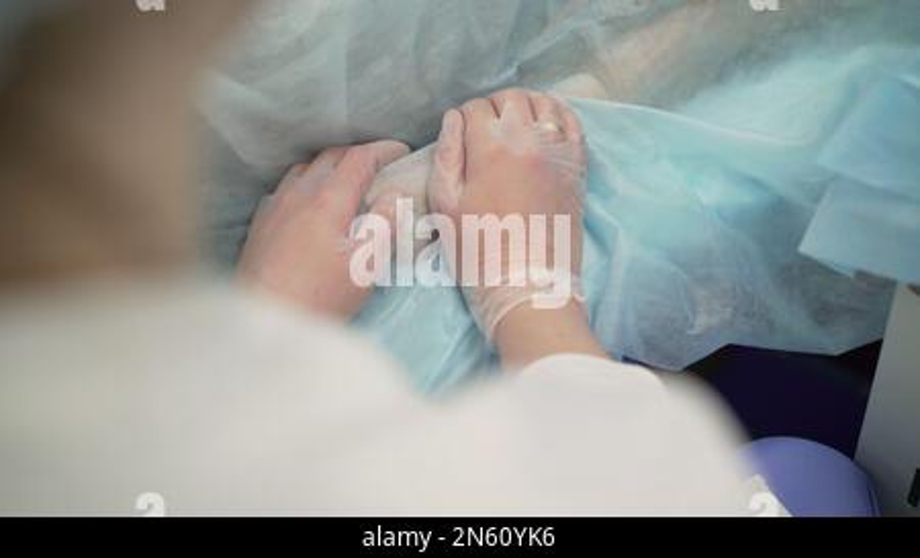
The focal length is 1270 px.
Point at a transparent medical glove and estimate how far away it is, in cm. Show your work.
Location: (512, 203)
Opposite edges: (491, 336), (508, 90)
Size in the image = sqrt((508 - 491)^2 + (336 - 90)^2) = 247 px
True size: about 16.0 cm
Depth = focal length * true size / size in the image = 1270 * 16.0 / 247 = 82.3 cm
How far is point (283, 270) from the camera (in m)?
0.793
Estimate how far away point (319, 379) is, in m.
0.744
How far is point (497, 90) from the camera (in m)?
0.844
